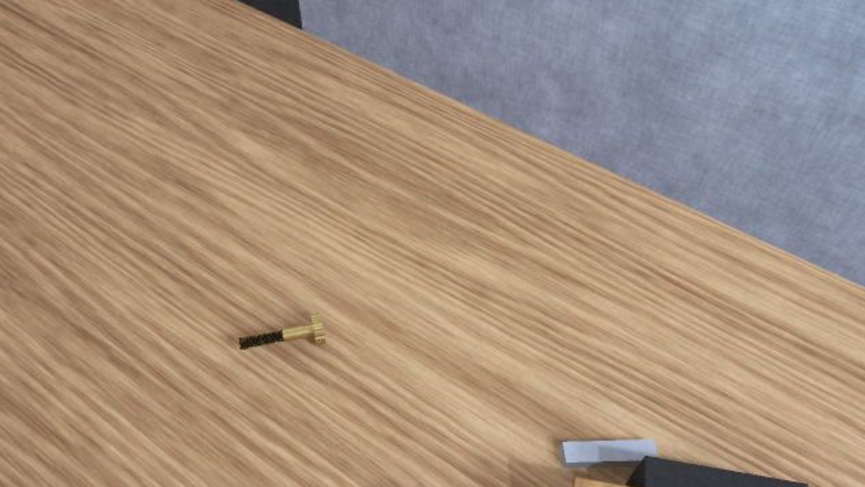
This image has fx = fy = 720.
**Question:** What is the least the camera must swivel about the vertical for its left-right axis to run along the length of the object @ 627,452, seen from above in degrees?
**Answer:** 4

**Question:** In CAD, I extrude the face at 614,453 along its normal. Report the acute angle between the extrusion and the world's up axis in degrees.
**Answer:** 2

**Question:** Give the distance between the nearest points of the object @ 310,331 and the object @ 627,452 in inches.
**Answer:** 7.0

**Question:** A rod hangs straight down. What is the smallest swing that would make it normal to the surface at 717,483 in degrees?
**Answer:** 0

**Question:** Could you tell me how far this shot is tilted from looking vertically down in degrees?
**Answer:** 40

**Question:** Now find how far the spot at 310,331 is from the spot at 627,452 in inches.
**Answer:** 9.1

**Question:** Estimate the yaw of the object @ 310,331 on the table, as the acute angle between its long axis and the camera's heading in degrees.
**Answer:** 73

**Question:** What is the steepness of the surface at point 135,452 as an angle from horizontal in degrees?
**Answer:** 0

